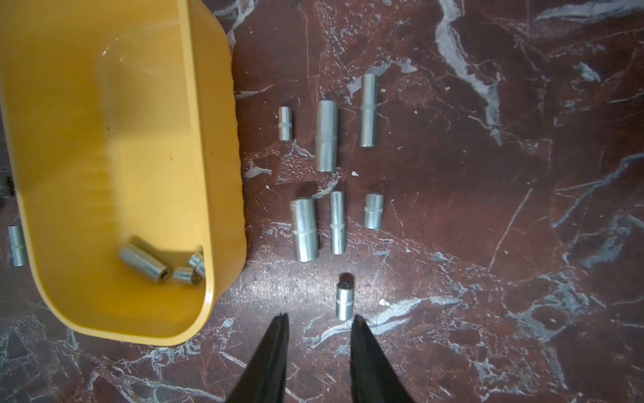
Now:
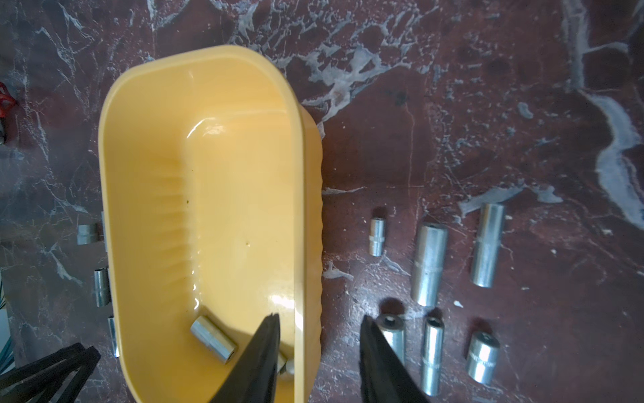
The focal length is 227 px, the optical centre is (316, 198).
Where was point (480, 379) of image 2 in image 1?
[373, 226]
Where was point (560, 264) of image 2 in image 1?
[421, 122]
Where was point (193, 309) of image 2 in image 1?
[122, 239]
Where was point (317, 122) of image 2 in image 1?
[227, 30]
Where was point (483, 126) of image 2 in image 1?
[358, 16]
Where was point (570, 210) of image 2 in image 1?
[422, 76]
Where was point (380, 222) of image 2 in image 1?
[286, 109]
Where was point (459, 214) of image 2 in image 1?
[348, 94]
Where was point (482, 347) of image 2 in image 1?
[371, 197]
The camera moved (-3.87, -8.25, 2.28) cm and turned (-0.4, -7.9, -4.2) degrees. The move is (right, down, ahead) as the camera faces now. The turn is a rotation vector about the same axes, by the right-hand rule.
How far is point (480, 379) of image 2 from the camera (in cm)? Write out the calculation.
In image 1: (373, 226)
Lens distortion: small, but non-square pixels can throw off triangulation
Depth by eye: about 14.0 cm
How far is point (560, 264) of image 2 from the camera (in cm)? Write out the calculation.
In image 1: (421, 122)
Lens distortion: small
Corrected for the turn = (421, 122) rotated by (0.4, 7.9, 4.2) degrees = (468, 124)
Shift in y = 124 - 264 = -140 px
Pixels from centre = 124 - 198 = -74 px
Depth = (focal length * move down - pixels from centre * move ahead) / shift = (227 * (-8.25) - (-74) * 2.28) / (-140) = (-1872.75 - (-168.72)) / (-140) = -1704.03 / (-140) = 12.2 cm
